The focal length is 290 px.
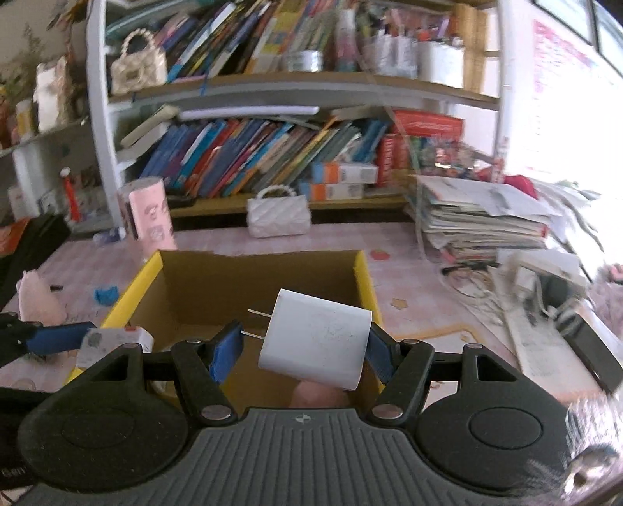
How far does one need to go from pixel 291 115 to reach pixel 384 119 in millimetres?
229

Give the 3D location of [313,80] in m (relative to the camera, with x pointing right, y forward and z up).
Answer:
(0.025, 0.512, 0.361)

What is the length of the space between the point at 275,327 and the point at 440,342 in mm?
296

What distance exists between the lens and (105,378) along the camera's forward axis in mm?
64

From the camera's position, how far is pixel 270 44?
500 mm

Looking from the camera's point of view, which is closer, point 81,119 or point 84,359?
point 84,359

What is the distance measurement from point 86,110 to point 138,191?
432mm

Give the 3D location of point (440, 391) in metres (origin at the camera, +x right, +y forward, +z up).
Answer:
(0.150, 0.264, -0.143)

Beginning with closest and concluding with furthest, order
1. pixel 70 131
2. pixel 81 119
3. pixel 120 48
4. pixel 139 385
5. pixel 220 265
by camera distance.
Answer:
pixel 139 385, pixel 220 265, pixel 120 48, pixel 81 119, pixel 70 131

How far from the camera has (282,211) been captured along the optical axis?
56.4cm

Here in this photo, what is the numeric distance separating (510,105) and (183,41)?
766mm

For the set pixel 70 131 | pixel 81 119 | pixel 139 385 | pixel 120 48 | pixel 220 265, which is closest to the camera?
pixel 139 385

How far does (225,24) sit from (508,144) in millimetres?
712

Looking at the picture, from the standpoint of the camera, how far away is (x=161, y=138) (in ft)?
1.909

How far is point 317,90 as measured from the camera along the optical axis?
638 mm

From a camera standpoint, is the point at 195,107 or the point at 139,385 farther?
the point at 195,107

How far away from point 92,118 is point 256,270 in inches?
20.74

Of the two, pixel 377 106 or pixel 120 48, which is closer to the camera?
pixel 120 48

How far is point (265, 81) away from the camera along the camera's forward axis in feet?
1.650

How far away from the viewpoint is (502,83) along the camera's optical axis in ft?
1.534

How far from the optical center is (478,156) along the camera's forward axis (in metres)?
0.628

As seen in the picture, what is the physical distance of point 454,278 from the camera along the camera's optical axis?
0.441 m

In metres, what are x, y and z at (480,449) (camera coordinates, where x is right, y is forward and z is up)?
(0.036, 0.040, -0.038)
